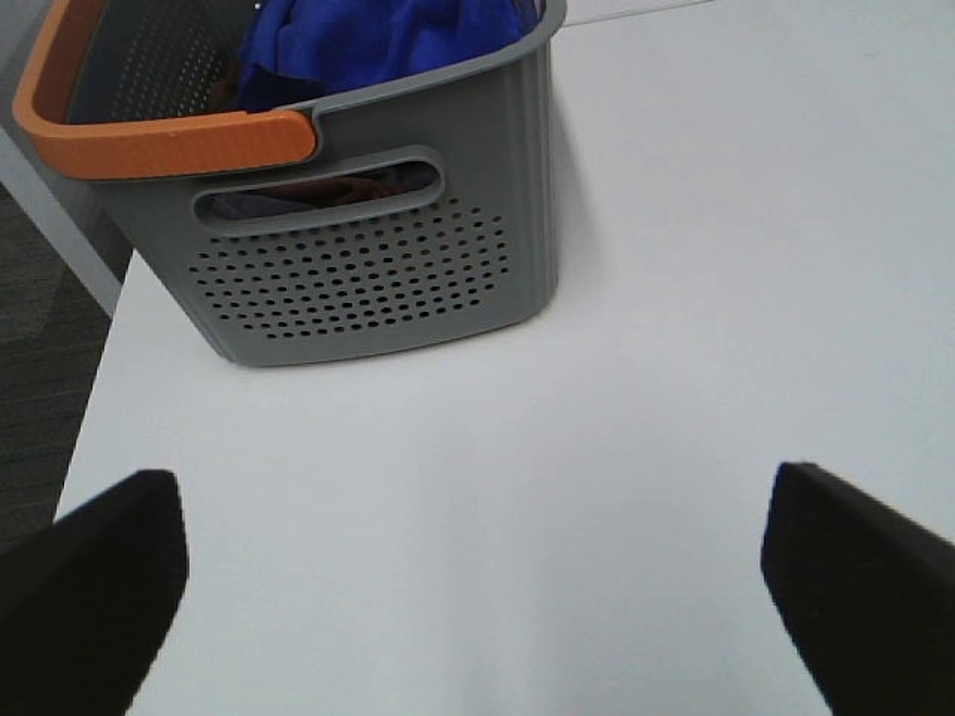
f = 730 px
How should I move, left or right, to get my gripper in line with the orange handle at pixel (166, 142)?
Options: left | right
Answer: left
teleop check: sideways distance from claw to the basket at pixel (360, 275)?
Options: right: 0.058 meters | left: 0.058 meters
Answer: left: 0.058 meters
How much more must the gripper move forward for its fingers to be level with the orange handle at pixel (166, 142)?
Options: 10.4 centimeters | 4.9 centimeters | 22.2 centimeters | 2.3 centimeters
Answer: 22.2 centimeters
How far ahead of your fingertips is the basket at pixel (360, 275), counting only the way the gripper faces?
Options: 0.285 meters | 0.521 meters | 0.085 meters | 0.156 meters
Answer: 0.285 meters
